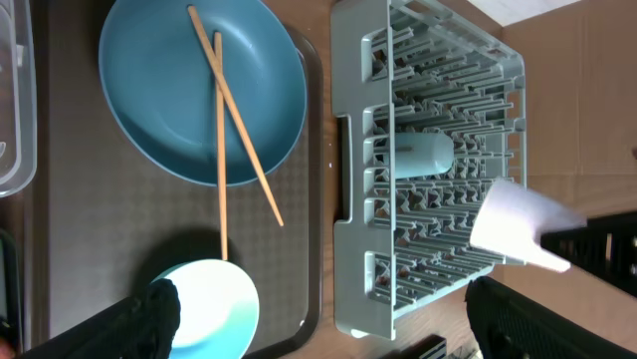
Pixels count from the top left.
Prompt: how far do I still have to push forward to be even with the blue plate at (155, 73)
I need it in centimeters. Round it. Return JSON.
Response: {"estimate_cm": 25}

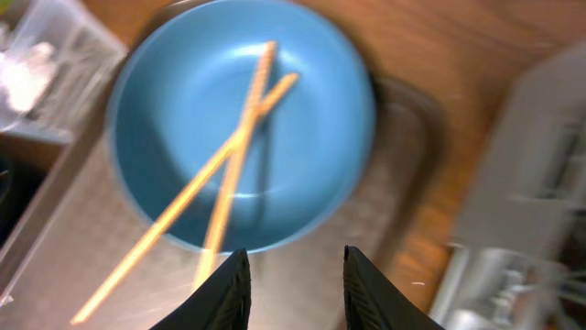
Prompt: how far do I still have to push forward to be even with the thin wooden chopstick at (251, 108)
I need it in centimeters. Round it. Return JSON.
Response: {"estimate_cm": 17}

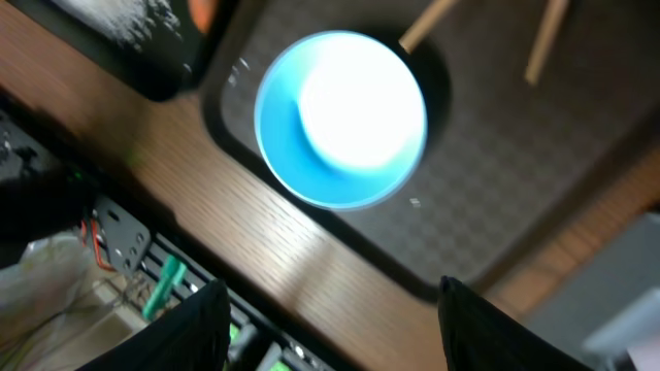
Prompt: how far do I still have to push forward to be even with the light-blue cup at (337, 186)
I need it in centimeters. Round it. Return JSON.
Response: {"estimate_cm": 17}

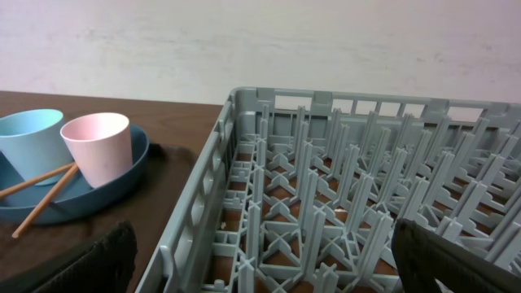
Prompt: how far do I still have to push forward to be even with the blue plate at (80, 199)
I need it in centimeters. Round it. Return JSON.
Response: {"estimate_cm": 16}

